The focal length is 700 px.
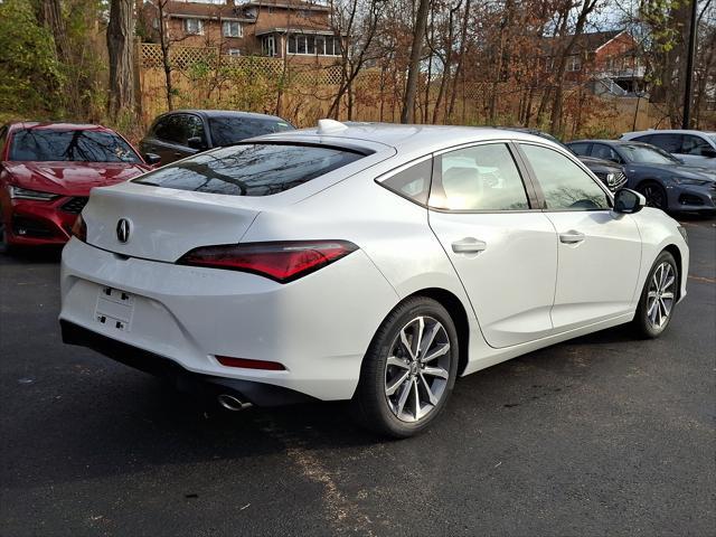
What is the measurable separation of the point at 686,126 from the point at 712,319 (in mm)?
17491

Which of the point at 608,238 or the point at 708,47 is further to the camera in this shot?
the point at 708,47

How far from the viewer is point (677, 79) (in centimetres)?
2861

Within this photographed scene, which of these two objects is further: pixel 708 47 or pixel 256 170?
pixel 708 47

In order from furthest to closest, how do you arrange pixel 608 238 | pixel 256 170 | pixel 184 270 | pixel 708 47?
pixel 708 47, pixel 608 238, pixel 256 170, pixel 184 270

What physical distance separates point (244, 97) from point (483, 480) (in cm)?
1802

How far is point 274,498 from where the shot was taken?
289 centimetres

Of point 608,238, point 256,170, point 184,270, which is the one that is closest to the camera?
point 184,270

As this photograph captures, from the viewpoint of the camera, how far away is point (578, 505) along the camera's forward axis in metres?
2.89

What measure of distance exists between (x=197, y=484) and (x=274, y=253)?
3.44ft

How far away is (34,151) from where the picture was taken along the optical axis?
814 cm

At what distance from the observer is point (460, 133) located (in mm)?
3889

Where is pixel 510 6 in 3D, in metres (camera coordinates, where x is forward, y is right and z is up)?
(22.22, 4.83, 8.30)

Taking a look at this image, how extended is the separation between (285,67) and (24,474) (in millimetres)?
18756

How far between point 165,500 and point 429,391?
1342 mm

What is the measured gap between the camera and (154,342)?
2998 mm

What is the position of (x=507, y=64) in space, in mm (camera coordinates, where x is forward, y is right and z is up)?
(23688, 5036, 6884)

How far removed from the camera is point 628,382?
171 inches

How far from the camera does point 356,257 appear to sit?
2977mm

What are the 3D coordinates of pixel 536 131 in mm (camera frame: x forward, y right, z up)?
(13016, 3306, 2539)

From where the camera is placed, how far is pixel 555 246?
4.02 m

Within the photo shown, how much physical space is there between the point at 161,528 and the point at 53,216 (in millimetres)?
5351
